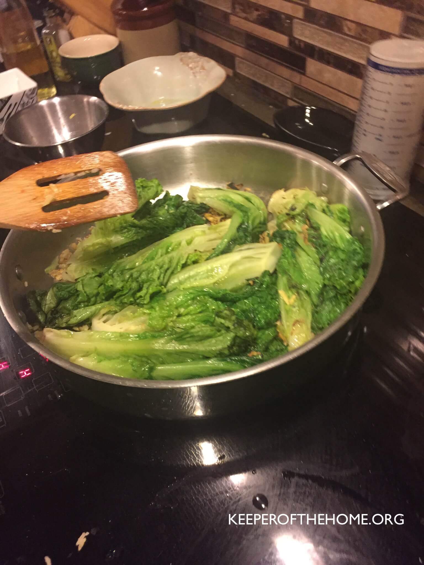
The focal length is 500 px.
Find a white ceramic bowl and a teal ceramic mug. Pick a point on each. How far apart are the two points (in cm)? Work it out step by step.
White ceramic bowl: pixel (164, 91), depth ~ 64.5 cm
Teal ceramic mug: pixel (91, 57), depth ~ 67.1 cm
Offset in the image plane ~ 11.5 cm
Depth offset = 67.1 - 64.5 = 2.6 cm
Total distance = sqrt(offset in the image plane**2 + depth offset**2) = sqrt(11.5**2 + 2.6**2) = 11.8 cm
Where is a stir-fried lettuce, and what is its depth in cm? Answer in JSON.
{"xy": [202, 283], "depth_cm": 44.3}
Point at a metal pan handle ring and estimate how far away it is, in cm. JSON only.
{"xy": [379, 174], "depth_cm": 43.6}
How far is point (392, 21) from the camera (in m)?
0.455
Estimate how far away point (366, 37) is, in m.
0.484
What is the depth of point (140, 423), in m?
0.395
